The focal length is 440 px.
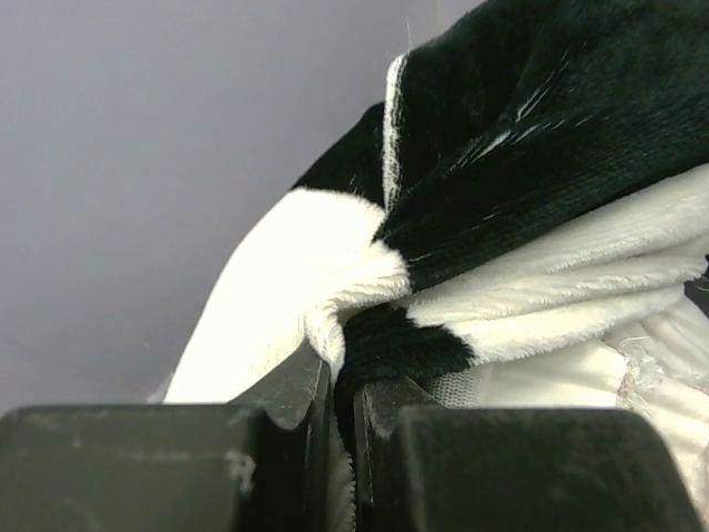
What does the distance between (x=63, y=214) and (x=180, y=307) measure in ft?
0.726

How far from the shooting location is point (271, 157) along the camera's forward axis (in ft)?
2.097

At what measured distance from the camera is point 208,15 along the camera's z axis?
18.60 inches

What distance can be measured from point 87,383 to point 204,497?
0.647 m

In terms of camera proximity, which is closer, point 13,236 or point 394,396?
point 394,396

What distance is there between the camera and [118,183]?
48.0cm

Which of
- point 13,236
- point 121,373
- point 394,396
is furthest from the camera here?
point 121,373

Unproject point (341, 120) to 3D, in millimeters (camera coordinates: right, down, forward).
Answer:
(-22, -239, 719)

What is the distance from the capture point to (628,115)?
116 millimetres

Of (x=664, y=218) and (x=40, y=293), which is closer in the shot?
(x=664, y=218)

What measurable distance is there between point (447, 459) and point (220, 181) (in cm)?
60.0

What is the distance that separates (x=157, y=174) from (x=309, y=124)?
0.252m

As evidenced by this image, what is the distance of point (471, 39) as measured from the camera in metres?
0.153

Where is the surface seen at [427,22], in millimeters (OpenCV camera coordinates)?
(129, -431, 777)

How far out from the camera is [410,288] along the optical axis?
110 millimetres

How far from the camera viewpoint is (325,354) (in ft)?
0.337

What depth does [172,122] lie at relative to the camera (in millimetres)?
496

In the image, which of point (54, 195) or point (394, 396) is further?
point (54, 195)

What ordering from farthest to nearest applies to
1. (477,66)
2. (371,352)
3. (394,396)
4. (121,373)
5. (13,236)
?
(121,373) → (13,236) → (477,66) → (371,352) → (394,396)

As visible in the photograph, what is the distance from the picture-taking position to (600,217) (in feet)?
0.392

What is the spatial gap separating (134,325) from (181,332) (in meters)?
0.083

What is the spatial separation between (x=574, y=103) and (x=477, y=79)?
3.7 centimetres

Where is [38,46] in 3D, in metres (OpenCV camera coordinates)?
(-0.273, -0.190, 0.371)
